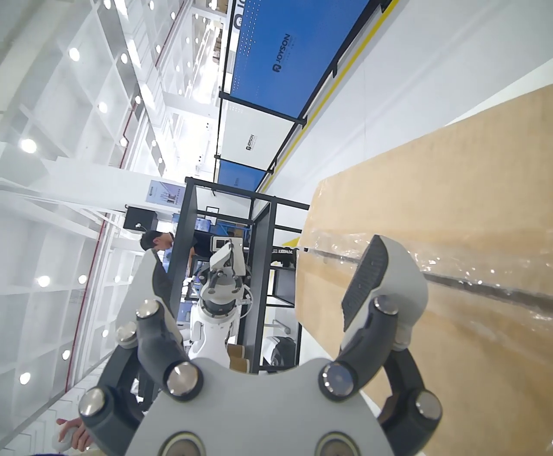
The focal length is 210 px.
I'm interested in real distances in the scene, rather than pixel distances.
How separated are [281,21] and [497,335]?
237.4 cm

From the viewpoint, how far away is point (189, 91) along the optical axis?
5194mm

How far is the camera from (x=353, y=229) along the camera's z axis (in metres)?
0.232

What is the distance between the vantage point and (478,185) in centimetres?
12.2

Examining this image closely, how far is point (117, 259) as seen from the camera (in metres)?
4.635

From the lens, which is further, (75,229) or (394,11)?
(75,229)

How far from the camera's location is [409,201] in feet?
0.555

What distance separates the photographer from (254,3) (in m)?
1.539

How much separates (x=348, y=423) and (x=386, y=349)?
0.087 ft

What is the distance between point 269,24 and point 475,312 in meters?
2.388

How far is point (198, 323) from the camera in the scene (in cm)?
41.0

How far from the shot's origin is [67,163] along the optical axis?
3.028 meters

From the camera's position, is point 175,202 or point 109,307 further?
point 109,307

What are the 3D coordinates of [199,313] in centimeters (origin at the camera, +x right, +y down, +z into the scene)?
(-13.5, 15.8, 39.3)

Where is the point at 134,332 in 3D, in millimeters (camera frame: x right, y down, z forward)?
(-50, 37, 75)

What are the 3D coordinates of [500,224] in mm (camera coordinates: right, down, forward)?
(127, -3, 107)

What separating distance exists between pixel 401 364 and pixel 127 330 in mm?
100

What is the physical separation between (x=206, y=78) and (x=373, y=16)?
16.577 feet

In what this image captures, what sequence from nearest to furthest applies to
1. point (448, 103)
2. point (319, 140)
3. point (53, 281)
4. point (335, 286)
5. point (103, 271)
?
point (335, 286)
point (448, 103)
point (319, 140)
point (53, 281)
point (103, 271)

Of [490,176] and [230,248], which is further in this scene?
[230,248]

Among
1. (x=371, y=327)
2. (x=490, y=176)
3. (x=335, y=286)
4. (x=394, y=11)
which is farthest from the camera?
(x=394, y=11)

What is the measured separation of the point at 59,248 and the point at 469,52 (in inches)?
209.45

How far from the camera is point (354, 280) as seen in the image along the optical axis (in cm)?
9.2
